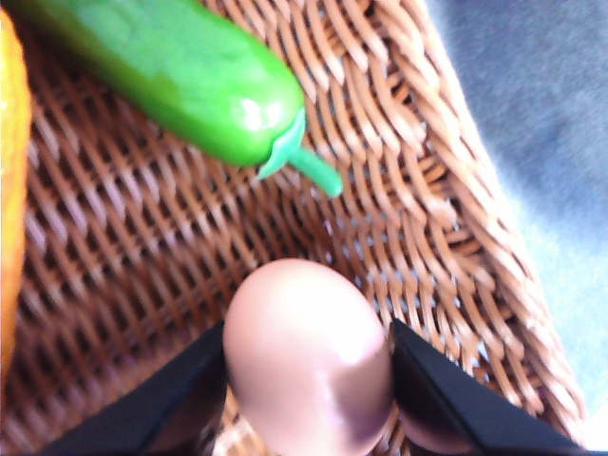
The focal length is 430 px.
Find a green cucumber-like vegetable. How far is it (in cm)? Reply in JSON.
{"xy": [180, 72], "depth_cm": 10.1}
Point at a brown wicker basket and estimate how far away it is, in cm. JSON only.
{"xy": [456, 237], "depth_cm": 11.7}
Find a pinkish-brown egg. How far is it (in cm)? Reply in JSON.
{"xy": [310, 357], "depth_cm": 8.9}
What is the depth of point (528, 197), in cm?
20.0
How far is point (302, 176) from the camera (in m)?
0.137
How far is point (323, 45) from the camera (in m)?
0.112
